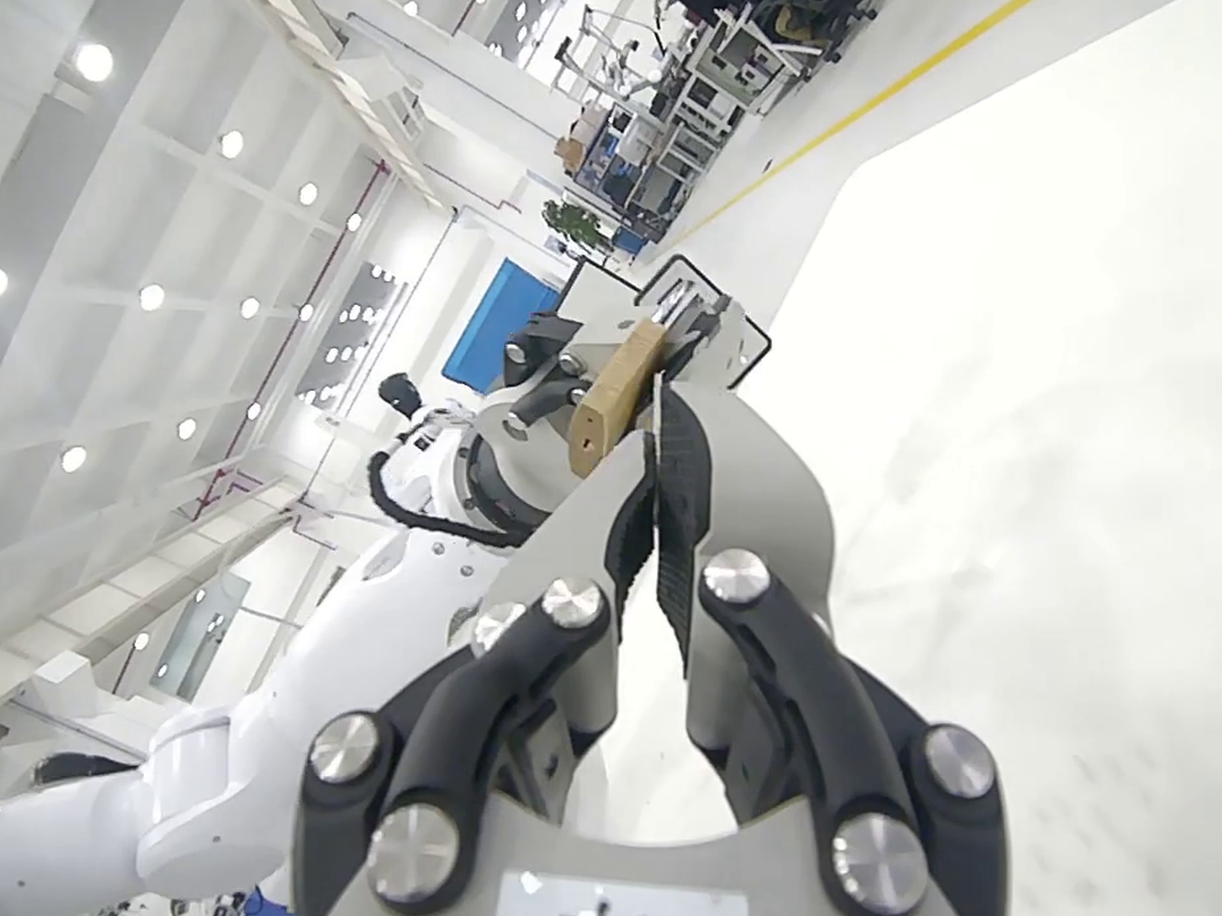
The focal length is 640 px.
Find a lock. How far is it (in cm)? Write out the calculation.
Location: (611, 395)
Opposite edges: (568, 454), (698, 293)
Size in the image = sqrt((698 - 568)^2 + (454 - 293)^2) = 207 px
Physical size: about 5.8 cm
Distance from the camera = focal length * physical size / size in the image = 640 * 5.8 / 207 = 17.9 cm
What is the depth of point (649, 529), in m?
0.113
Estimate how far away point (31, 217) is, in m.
3.162
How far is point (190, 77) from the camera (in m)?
3.737
